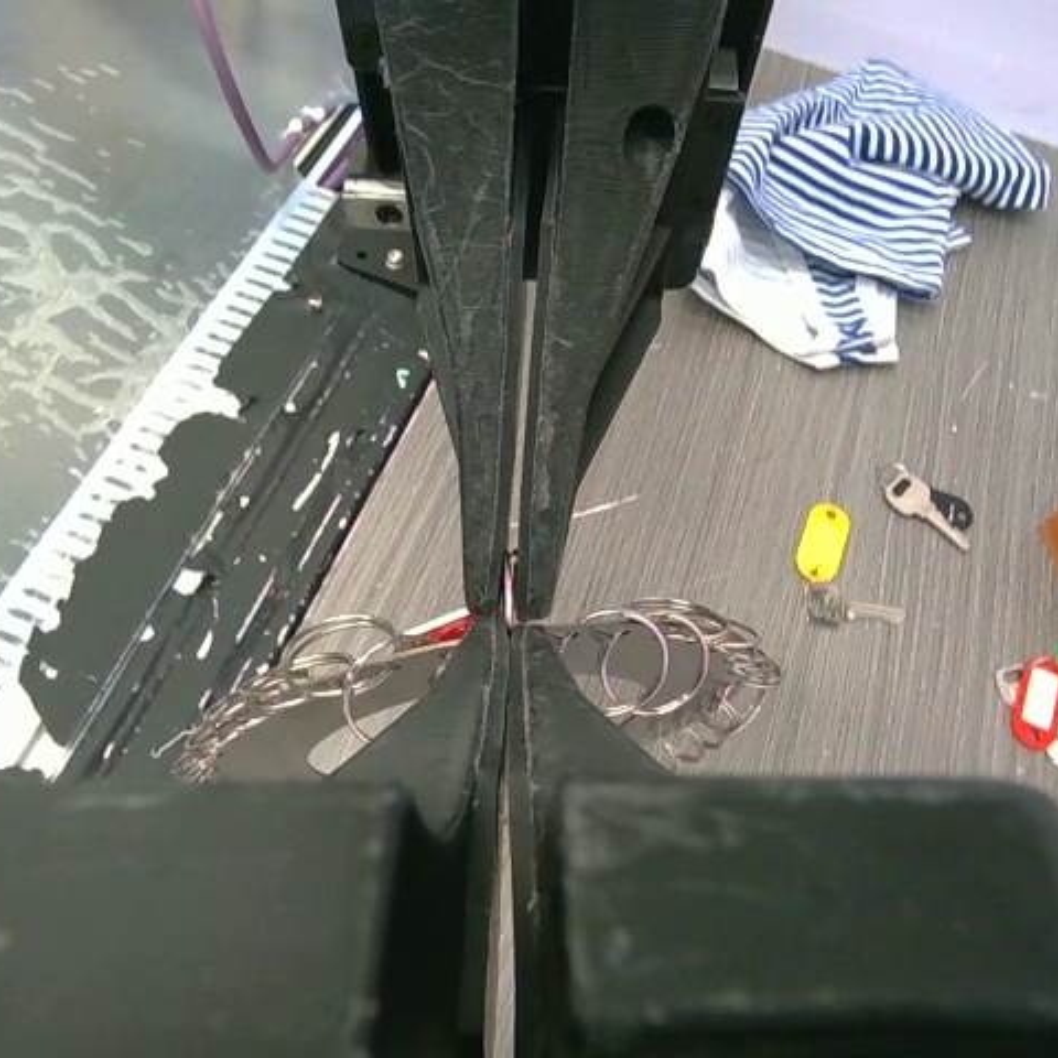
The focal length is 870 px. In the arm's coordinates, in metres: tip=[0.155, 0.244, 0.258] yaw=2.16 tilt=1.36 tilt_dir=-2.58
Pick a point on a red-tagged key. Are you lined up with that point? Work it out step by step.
Red-tagged key: at (1041, 704)
Going straight down, the gripper lands at: (427, 852)
Error right in the picture ≈ 0.298 m
Error up in the picture ≈ 0.073 m
Picture right, in the arm's axes = (cos(yaw), sin(yaw)) = (cos(2.16), sin(2.16)) = (-0.556, 0.831)
Picture up, in the arm's axes = (-sin(yaw), cos(yaw)) = (-0.831, -0.556)
Move = error right × picture right + error up × picture up = 0.298 × (-0.556, 0.831) + 0.073 × (-0.831, -0.556) = (-0.226, 0.207) m
New position = tip + move = (0.155, 0.244) + (-0.226, 0.207) = (-0.071, 0.451) m
Distance to move = √((-0.226)² + 0.207²) = 0.306 m
Lined up (within 0.02 m)? 0.306 ≥ 0.02, so no
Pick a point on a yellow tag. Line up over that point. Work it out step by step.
Yellow tag: at (825, 534)
Going straight down, the gripper lands at: (427, 852)
Error right in the picture ≈ 0.200 m
Error up in the picture ≈ 0.162 m
Picture right, in the arm's axes = (cos(yaw), sin(yaw)) = (cos(2.16), sin(2.16)) = (-0.556, 0.831)
Picture up, in the arm's axes = (-sin(yaw), cos(yaw)) = (-0.831, -0.556)
Move = error right × picture right + error up × picture up = 0.200 × (-0.556, 0.831) + 0.162 × (-0.831, -0.556) = (-0.246, 0.076) m
New position = tip + move = (0.155, 0.244) + (-0.246, 0.076) = (-0.091, 0.320) m
Distance to move = √((-0.246)² + 0.076²) = 0.257 m
Lined up before moving (within 0.02 m)? 0.257 ≥ 0.02, so no
